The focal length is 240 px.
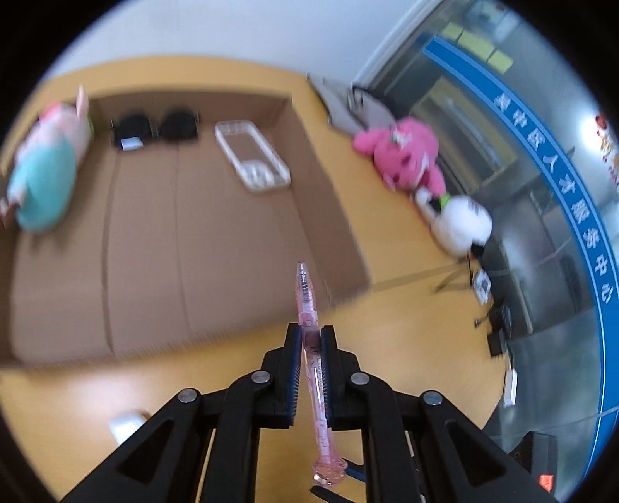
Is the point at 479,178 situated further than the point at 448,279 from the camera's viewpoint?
Yes

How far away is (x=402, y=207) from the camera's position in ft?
1.569

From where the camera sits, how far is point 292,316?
0.260m

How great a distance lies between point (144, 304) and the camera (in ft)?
0.618

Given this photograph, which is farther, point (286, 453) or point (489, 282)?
point (489, 282)

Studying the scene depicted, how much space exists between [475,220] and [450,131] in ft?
1.392

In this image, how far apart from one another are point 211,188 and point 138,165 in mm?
115

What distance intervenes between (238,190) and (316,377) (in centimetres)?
25.5

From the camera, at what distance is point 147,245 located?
0.691 feet

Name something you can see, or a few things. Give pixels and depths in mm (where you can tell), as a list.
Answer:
- open cardboard box [186,217]: 244 mm
- pink plush [402,157]: 421 mm
- pink see-through pen [308,306]
- white plush [460,226]: 403 mm
- clear phone case [253,155]

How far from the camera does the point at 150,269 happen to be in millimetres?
204

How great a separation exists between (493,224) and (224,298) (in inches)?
28.23

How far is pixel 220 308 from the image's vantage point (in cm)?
22.6

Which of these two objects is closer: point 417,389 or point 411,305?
point 417,389

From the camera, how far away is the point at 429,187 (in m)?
0.465

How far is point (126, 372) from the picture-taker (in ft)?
0.518

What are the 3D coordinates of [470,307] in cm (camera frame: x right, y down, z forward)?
(37.0, 9.2, 45.5)

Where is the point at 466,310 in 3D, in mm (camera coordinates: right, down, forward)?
(347, 96, 442)
